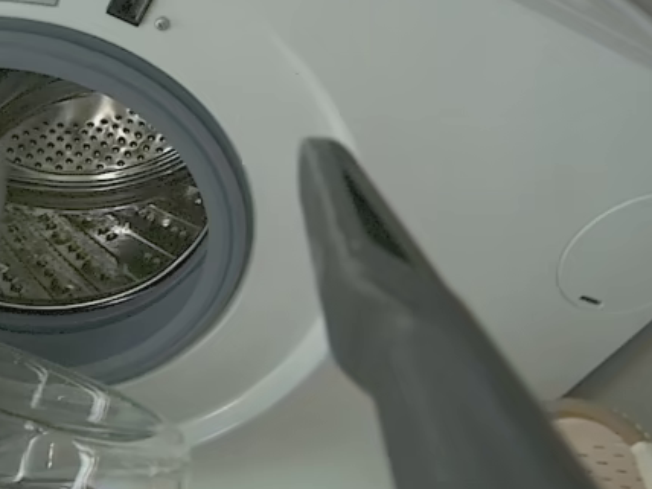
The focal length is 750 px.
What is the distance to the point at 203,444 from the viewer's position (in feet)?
2.18

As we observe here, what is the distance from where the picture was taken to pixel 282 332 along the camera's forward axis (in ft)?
2.01

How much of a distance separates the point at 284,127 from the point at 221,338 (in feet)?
0.67

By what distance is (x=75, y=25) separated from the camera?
1.352 ft

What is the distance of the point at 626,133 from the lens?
51.8cm

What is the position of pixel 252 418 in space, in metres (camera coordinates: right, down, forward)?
(-0.064, 0.142, 0.654)

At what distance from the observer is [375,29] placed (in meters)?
0.43

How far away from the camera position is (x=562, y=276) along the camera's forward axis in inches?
23.50

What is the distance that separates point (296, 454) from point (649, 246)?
0.32 metres

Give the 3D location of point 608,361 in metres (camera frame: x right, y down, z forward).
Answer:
(0.222, 0.091, 0.704)

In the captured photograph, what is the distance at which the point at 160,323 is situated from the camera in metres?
0.61

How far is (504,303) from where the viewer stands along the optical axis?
605 millimetres

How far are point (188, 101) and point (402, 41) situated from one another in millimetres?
133

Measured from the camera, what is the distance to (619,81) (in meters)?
0.49

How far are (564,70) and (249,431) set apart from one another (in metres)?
0.38

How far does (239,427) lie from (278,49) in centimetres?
34.5

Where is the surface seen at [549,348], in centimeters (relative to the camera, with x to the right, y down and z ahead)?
(16.3, 7.5, 64.8)
